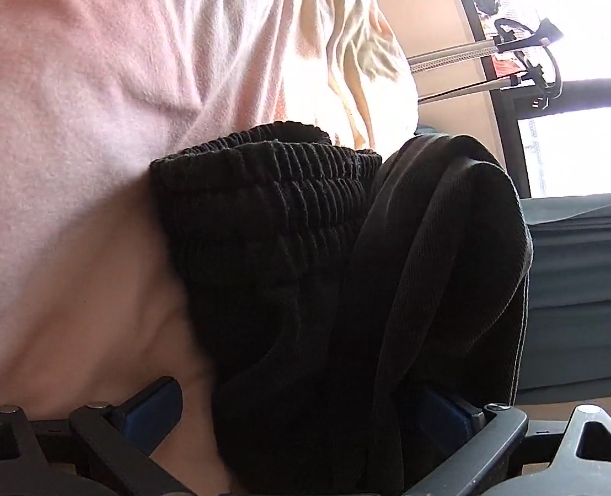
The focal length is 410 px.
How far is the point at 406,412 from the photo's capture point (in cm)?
12.7

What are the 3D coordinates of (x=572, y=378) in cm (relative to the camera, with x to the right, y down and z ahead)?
(145.7, 67.3, 182.1)

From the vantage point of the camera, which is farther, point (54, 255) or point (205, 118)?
point (205, 118)

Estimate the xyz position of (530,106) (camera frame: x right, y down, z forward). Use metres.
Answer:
(0.999, -0.654, 1.576)

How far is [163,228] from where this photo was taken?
14.4 centimetres

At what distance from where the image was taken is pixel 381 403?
121mm

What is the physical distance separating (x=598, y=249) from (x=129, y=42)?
6.390 ft

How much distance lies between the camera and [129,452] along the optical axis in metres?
0.07

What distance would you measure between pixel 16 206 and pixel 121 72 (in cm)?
5.4

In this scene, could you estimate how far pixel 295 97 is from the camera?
0.27 meters

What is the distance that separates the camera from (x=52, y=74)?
85mm

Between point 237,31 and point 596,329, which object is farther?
point 596,329

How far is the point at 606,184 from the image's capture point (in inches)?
61.67

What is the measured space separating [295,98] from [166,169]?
0.545ft

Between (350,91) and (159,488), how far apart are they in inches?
15.15

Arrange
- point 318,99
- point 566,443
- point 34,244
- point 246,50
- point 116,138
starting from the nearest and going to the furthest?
point 566,443
point 34,244
point 116,138
point 246,50
point 318,99

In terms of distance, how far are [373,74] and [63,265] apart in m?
0.40

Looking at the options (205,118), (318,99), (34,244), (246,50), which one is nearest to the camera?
(34,244)

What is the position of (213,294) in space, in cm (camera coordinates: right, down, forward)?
(-3.3, 1.6, 14.5)

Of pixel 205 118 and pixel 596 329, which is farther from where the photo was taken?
pixel 596 329

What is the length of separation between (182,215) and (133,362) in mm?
53

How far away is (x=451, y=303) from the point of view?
125 mm

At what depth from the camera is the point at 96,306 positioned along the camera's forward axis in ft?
0.38
